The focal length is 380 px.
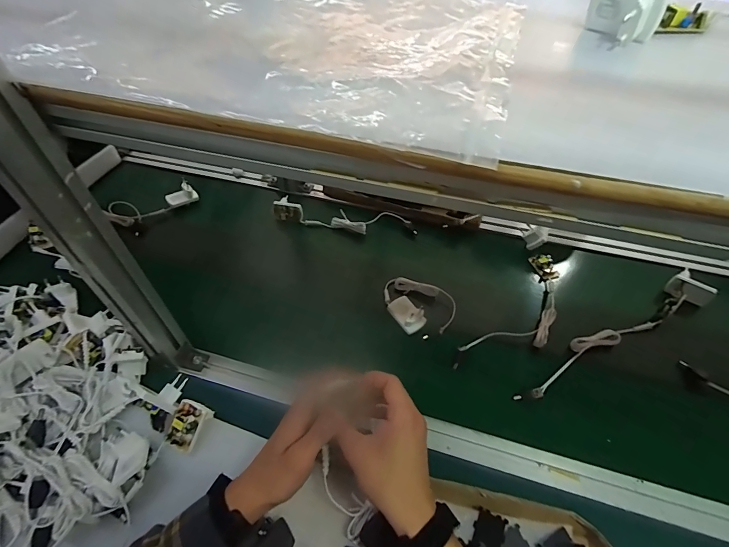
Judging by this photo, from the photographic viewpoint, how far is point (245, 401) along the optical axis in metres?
0.548

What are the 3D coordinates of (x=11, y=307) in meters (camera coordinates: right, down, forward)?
(-0.496, 0.047, 0.533)

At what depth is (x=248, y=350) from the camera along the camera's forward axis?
1050 mm

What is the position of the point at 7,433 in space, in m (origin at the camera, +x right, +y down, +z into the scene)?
(-0.399, 0.179, 0.422)

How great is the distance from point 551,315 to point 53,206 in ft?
2.143

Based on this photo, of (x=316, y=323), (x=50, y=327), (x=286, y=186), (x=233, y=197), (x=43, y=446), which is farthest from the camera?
(x=233, y=197)

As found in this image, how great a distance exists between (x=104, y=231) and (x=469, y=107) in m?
0.374

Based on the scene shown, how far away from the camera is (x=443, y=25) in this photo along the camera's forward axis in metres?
0.368

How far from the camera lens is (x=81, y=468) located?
42.6cm

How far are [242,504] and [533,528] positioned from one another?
0.322m

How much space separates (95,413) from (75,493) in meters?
0.092

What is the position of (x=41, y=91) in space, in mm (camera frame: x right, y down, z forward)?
(-255, -144, 299)

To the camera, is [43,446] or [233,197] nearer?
[43,446]

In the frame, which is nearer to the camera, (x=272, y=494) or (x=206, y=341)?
(x=272, y=494)

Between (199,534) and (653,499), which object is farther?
(653,499)

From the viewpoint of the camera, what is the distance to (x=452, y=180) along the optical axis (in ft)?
0.849

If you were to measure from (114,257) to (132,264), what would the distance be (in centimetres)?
2.7

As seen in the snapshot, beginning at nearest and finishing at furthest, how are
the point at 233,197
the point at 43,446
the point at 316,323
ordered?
the point at 43,446 → the point at 316,323 → the point at 233,197

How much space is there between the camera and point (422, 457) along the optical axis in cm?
37.0

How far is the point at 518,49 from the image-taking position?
0.320m

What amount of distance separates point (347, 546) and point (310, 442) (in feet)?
0.490

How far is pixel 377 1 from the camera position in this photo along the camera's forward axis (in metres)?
0.398

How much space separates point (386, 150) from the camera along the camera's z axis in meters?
0.237
